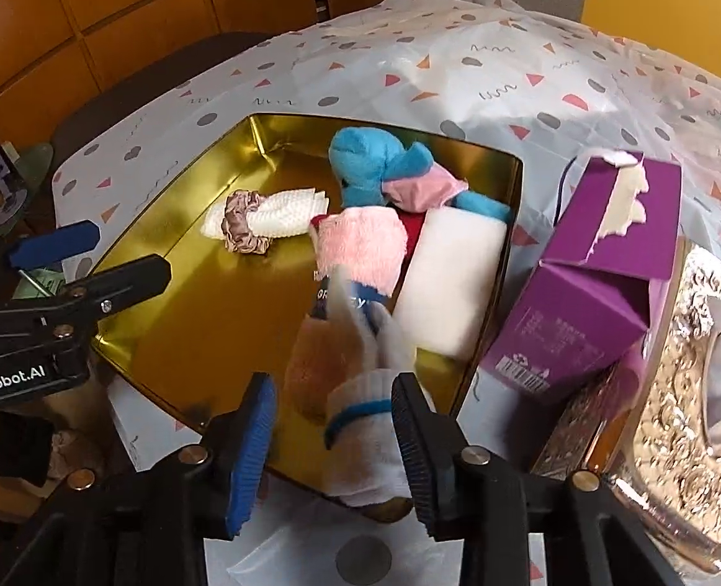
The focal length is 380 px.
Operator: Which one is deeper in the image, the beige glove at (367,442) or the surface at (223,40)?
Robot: surface at (223,40)
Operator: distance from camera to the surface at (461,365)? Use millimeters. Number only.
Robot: 236
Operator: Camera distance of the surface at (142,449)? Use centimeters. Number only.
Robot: 22.3
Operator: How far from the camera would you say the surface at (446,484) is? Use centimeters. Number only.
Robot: 7.5
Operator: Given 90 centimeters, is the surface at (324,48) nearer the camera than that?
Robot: yes
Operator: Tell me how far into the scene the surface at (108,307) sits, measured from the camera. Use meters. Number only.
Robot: 0.126
